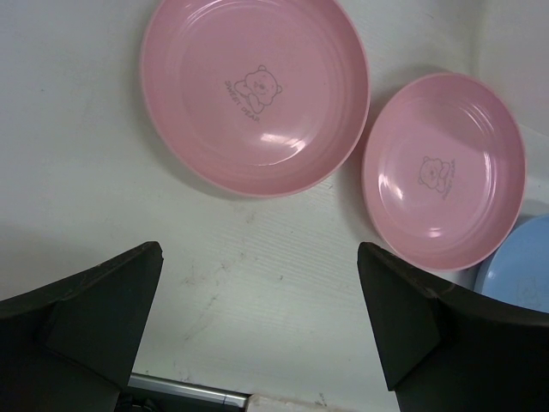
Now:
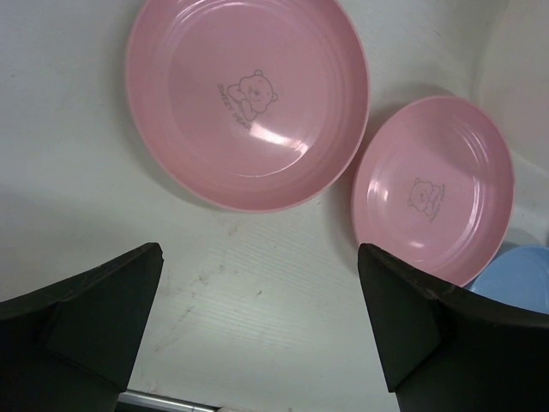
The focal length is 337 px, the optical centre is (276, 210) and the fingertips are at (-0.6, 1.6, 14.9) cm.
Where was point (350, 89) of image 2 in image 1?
[350, 76]
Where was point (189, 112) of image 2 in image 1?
[200, 110]
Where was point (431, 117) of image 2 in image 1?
[433, 95]
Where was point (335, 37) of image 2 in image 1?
[332, 29]
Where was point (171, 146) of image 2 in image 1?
[186, 141]
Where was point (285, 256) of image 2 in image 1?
[302, 240]
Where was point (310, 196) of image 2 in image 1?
[319, 179]
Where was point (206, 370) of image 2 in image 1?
[235, 357]
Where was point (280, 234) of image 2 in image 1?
[295, 219]
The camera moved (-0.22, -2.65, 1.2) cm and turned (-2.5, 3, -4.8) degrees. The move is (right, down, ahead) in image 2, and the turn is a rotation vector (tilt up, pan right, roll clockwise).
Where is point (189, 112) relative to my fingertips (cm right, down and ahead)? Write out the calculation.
Match in image 1: (200, 110)
Lens distortion: small
With the camera's turn undone = (200, 110) rotated by (2.5, -3, 4.8) degrees = (190, 85)
Parallax in y = 85 - 112 = -27 px
Pixels from centre = 85 - 210 = -125 px
Depth = (focal length * move down - pixels from centre * move ahead) / parallax = (337 * (-2.65) - (-125) * 1.2) / (-27) = (-893.05 - (-150)) / (-27) = -743.05 / (-27) = 27.5 cm
Right of the camera = (x - centre x) * depth / focal length = (189 - 276) * 27.5 / 337 = -7.1 cm
Down from the camera = (y - centre y) * depth / focal length = (112 - 210) * 27.5 / 337 = -8.0 cm
From the fingertips = (right, down, depth) - fingertips = (-7.1, -8.0, 27.5) - (-0.6, 1.6, 14.9) = (-6.5, -9.6, 12.6) cm
If I closed now, would that point be between the fingertips? no
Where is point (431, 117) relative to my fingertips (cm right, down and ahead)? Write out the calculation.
Match in image 1: (433, 95)
Lens distortion: small
With the camera's turn undone = (433, 95) rotated by (2.5, -3, 4.8) degrees = (424, 94)
Parallax in y = 94 - 117 = -23 px
Pixels from centre = 94 - 210 = -116 px
Depth = (focal length * move down - pixels from centre * move ahead) / parallax = (337 * (-2.65) - (-116) * 1.2) / (-23) = (-893.05 - (-139.2)) / (-23) = -753.85 / (-23) = 32.8 cm
Right of the camera ≈ 15.3 cm
Down from the camera ≈ -9.2 cm
From the fingertips = (right, down, depth) - fingertips = (15.3, -9.2, 32.8) - (-0.6, 1.6, 14.9) = (15.9, -10.8, 17.9) cm
If I closed now, would that point be between the fingertips? no
